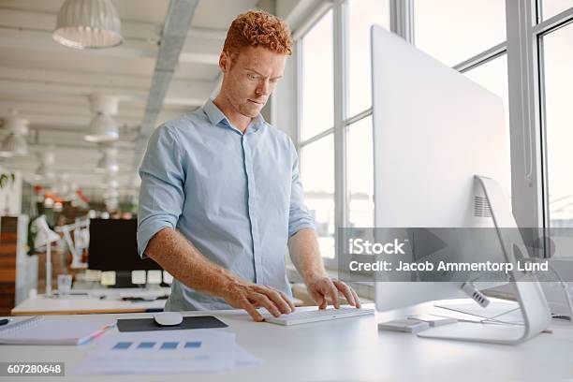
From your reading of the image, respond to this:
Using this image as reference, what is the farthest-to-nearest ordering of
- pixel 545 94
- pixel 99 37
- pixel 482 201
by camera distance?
pixel 99 37 → pixel 545 94 → pixel 482 201

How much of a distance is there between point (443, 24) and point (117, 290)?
2845 mm

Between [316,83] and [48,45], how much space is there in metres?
3.29

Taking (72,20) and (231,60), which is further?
(72,20)

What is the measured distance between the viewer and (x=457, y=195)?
113 centimetres

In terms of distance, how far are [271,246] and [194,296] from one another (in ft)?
0.90

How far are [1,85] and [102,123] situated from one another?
2.25 metres

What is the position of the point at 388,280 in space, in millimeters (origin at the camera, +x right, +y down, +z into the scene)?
(192, 169, 1045)

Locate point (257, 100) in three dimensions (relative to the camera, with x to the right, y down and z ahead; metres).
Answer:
(-0.08, -0.27, 1.63)

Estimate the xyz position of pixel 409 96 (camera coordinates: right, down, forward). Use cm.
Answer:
(23, -18, 105)

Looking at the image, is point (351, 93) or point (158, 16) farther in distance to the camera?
point (158, 16)

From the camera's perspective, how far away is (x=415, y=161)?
1052mm

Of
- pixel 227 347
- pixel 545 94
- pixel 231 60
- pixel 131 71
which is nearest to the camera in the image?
pixel 227 347

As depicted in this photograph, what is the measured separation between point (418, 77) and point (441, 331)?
52 cm

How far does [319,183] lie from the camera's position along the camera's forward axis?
5.39 metres

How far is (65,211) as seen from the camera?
38.2 metres

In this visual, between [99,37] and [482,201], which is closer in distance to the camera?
[482,201]

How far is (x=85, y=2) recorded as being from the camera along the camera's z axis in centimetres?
396

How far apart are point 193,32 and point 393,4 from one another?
3.62m

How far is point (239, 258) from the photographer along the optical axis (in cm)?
162

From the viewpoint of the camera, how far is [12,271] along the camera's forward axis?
242 inches

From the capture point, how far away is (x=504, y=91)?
102 inches

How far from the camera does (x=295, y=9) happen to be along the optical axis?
5309 mm
